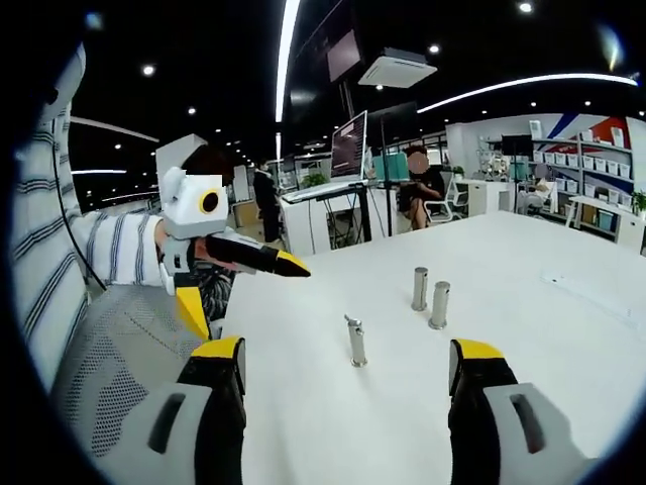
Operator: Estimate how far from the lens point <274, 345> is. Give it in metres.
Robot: roughly 0.26m
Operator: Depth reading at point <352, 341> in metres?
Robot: roughly 0.20m
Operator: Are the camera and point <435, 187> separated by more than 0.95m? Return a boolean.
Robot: true
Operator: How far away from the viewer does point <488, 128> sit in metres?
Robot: roughly 3.90m
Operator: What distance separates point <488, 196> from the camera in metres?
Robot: roughly 2.62m
